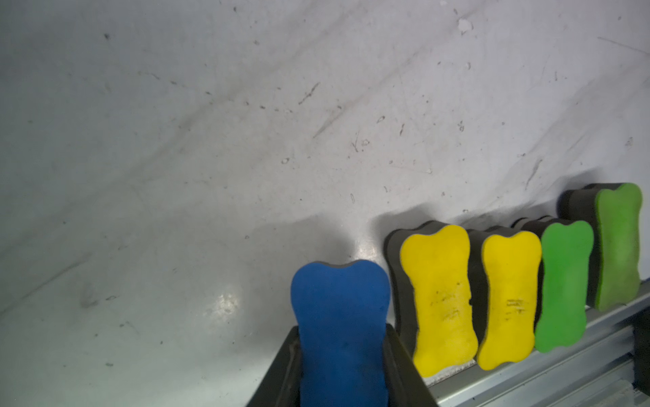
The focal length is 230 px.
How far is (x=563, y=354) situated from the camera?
0.17 meters

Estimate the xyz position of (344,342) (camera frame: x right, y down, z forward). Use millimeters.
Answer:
(3, 46, 82)

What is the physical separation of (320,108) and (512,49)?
0.357ft

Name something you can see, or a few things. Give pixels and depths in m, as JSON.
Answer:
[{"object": "blue eraser", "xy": [339, 299], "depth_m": 0.085}, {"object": "worktop", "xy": [211, 158], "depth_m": 0.096}]

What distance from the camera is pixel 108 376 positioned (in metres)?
0.10

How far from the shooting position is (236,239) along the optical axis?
0.338 ft

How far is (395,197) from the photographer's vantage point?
0.12 metres

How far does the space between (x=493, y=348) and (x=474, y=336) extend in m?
0.02

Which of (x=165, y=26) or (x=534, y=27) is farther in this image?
(x=534, y=27)

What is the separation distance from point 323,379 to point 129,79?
4.95 inches

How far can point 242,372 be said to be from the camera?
112mm

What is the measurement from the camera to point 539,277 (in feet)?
0.42

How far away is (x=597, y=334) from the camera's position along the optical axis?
0.17 metres

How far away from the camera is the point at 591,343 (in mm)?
173

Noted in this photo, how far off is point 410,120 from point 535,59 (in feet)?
0.27

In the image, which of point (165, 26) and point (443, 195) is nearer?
point (165, 26)

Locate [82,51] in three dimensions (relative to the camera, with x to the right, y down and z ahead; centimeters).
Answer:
(-9.2, -5.2, 8.2)

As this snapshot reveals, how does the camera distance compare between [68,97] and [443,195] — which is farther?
[443,195]
